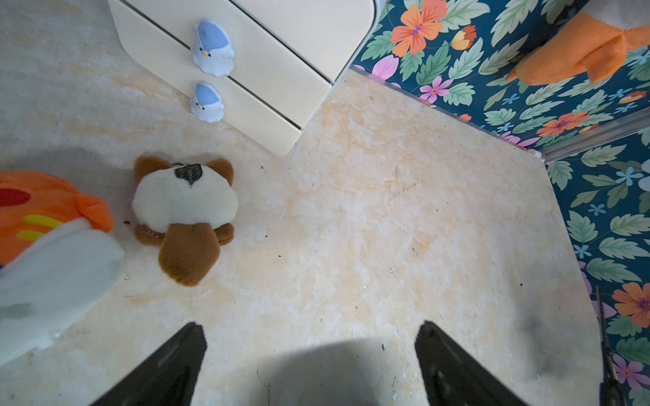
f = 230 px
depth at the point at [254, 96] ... 20.0 cm.
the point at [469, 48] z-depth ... 37.3 cm.
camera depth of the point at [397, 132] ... 37.1 cm.
